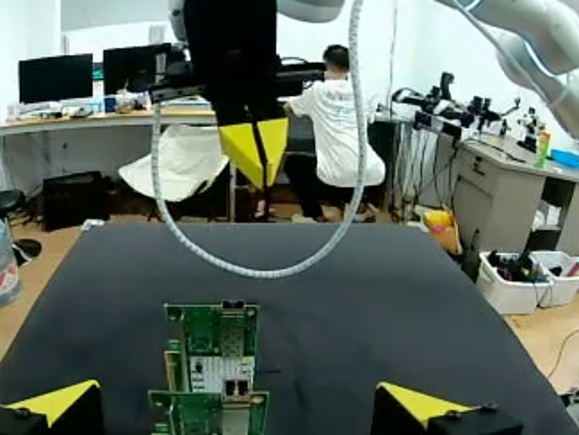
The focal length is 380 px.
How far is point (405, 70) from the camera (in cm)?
263.0
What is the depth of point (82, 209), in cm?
249.8
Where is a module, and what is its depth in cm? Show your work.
Pixel: (212, 353)
Edges: (167, 349), (255, 346)
Size in pixels = √((255 − 167)² + (349 − 346)²) = 88 px
Real size ≈ 6.4 cm
Depth = focal length × real size ÷ size in pixels = 380 × 6.4 ÷ 88 = 27.6 cm
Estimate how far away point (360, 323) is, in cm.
46.3
